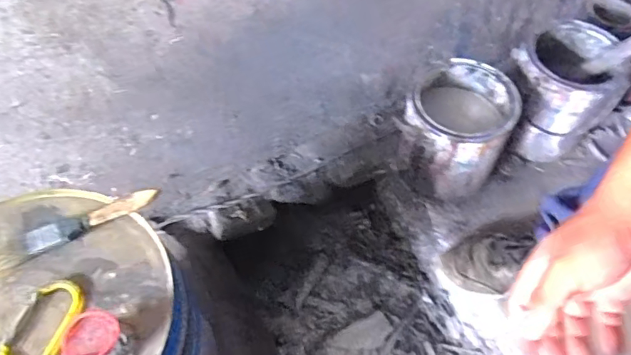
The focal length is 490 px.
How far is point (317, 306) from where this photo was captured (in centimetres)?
105.1

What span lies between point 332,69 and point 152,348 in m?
0.54

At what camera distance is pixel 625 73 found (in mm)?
787

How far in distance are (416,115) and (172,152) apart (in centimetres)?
39.4

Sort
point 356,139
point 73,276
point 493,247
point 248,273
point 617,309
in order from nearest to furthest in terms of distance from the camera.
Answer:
point 617,309 < point 73,276 < point 493,247 < point 356,139 < point 248,273

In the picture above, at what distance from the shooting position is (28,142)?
0.64 m

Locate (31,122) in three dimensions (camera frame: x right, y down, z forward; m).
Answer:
(-0.356, -0.070, 0.618)

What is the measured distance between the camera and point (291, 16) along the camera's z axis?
27.15 inches

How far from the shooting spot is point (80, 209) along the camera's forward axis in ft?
1.68

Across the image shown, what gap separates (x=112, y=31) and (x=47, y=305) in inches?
12.16

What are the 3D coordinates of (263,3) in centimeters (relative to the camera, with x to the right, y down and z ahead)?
(-6.9, -23.1, 64.5)

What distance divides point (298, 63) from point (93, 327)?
0.50m

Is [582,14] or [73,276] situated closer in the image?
[73,276]

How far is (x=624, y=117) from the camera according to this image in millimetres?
942

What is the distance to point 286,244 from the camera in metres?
1.12

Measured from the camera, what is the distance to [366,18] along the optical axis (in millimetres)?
769

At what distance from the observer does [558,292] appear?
34.9cm

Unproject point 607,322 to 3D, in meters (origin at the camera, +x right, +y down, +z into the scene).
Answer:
(0.232, 0.115, 0.398)

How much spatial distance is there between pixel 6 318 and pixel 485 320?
68.4 centimetres

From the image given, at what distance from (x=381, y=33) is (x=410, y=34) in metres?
0.07

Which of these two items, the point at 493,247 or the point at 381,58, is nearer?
the point at 493,247

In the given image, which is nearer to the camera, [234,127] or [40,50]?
[40,50]

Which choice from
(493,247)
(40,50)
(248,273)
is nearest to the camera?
(40,50)
